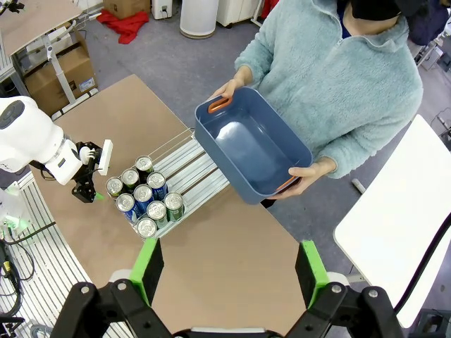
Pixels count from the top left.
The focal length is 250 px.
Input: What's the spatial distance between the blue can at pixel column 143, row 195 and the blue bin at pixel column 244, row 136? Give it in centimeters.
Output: 32.5 cm.
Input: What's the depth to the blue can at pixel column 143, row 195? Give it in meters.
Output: 0.663 m.
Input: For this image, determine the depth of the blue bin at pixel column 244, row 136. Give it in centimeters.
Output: 70.7 cm.
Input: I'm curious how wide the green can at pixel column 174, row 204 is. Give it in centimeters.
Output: 4.6 cm.
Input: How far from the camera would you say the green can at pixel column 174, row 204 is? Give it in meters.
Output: 0.667 m.
